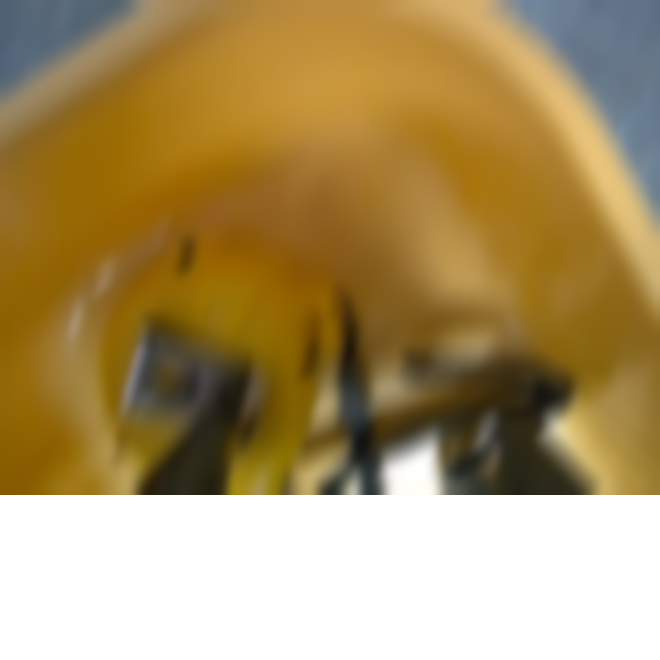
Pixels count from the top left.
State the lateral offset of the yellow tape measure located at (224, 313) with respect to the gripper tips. left 0.034 m
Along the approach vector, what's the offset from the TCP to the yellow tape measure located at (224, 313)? 0.018 m
